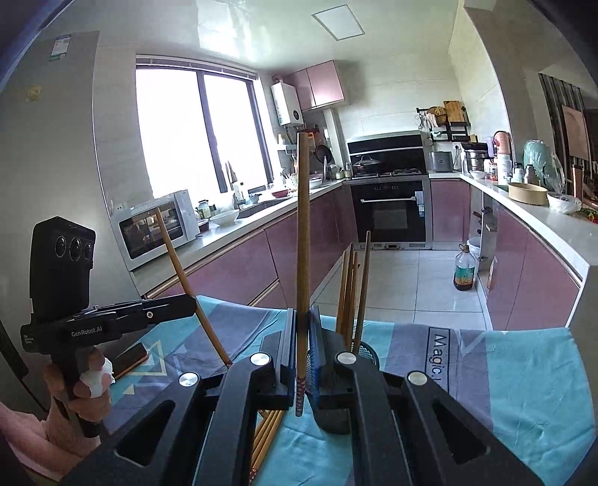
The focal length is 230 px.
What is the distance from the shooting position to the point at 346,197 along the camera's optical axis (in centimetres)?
234.9

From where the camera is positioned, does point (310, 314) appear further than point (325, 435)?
No

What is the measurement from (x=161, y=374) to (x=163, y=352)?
0.242 feet

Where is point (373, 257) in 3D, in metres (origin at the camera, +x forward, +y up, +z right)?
(2.315, 0.014, 0.761)

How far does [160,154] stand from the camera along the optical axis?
1.29 metres

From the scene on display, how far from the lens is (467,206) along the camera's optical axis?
1.69 meters

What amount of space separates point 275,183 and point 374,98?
64.06 inches

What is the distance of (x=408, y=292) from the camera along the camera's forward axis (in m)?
1.63

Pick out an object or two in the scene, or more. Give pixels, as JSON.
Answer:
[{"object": "upright chopstick", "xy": [302, 242]}, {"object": "mesh holder", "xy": [367, 353]}]

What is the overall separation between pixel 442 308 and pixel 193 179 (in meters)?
2.08

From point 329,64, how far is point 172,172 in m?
2.16

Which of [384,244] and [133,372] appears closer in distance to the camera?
[133,372]

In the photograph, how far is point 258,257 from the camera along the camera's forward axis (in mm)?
1192

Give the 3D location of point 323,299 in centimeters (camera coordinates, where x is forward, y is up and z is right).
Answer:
(182.7, -32.9, 18.2)

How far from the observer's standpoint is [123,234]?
737 millimetres

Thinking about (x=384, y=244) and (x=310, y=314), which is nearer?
(x=310, y=314)

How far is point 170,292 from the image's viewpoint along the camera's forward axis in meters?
0.74

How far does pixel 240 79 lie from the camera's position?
73.24 inches
